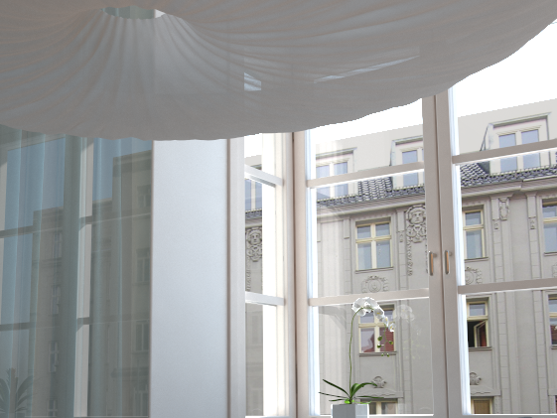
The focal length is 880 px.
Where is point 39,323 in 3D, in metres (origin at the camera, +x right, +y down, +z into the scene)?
(-0.71, 0.34, 2.61)

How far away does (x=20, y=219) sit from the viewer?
2604 mm

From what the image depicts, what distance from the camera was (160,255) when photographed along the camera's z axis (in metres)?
3.12

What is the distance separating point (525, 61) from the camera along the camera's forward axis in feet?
95.7

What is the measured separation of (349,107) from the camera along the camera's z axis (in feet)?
5.26

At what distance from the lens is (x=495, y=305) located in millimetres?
60617

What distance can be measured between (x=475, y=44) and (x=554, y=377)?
60022 millimetres

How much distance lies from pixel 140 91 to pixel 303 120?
0.32 metres

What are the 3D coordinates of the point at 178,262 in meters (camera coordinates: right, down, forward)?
(-0.36, 0.20, 3.20)

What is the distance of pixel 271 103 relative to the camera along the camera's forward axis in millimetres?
1524

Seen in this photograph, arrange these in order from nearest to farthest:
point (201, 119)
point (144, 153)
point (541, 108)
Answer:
point (201, 119)
point (144, 153)
point (541, 108)

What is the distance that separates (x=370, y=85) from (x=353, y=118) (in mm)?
268

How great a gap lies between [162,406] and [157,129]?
159cm

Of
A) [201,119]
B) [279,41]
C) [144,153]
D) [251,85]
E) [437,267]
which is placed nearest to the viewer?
[279,41]

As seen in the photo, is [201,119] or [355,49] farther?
[201,119]

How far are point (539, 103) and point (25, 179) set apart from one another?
200ft

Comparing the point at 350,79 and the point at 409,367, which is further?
the point at 409,367

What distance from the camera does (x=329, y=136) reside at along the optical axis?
3237 centimetres

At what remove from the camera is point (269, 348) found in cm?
3918

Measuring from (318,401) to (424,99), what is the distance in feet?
124

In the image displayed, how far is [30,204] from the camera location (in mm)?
2644

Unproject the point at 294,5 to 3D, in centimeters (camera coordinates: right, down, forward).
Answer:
(2, -26, 116)

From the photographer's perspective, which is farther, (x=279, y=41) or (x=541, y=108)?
(x=541, y=108)
